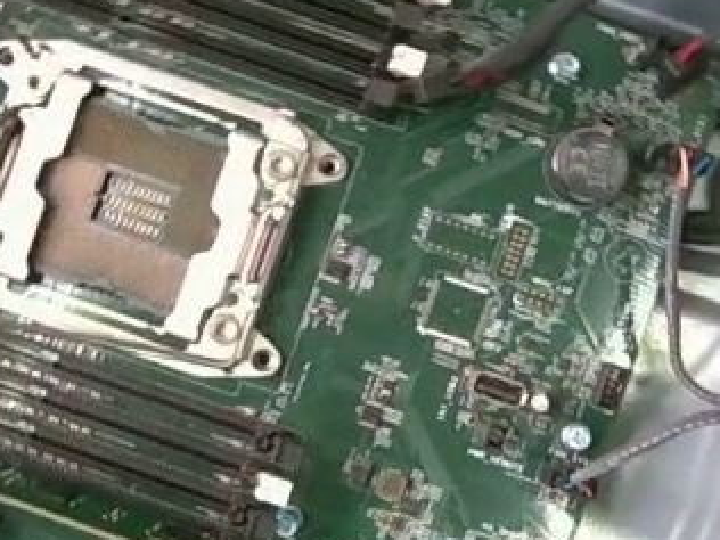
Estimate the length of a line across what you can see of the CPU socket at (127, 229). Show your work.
True size: about 7.7 cm
Edges: (90, 339), (179, 76)
Size in the image = sqrt((179 - 90)^2 + (339 - 76)^2) = 278 px
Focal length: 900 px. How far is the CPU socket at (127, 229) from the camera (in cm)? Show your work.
Distance from the camera = focal length * true size / size in the image = 900 * 7.7 / 278 = 24.9 cm
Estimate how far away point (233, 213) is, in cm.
24.3
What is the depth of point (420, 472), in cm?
24.9
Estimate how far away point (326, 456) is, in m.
0.25
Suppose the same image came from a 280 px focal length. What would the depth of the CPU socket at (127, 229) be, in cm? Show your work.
Distance from the camera = focal length * true size / size in the image = 280 * 7.7 / 278 = 7.8 cm
